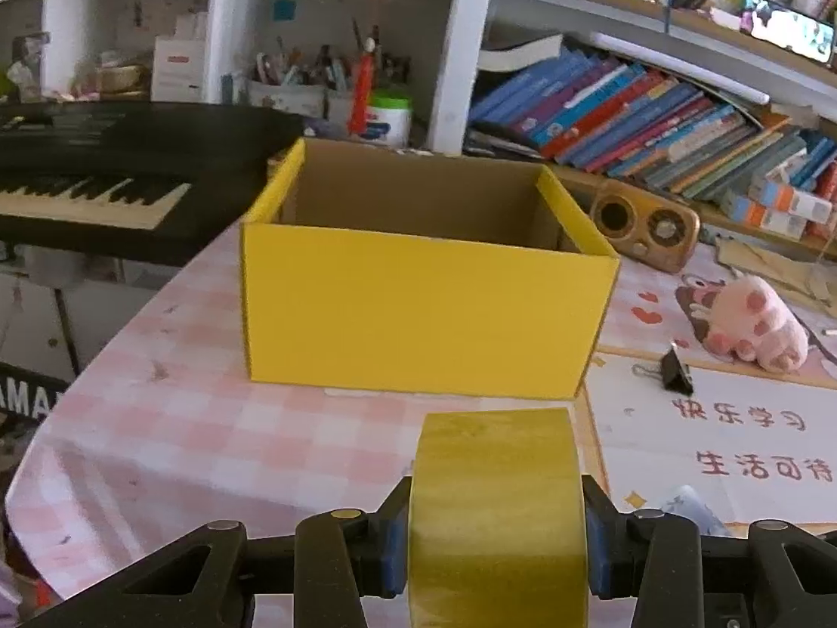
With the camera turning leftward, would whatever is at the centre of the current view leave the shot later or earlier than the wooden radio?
later
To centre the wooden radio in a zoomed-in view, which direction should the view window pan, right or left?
right
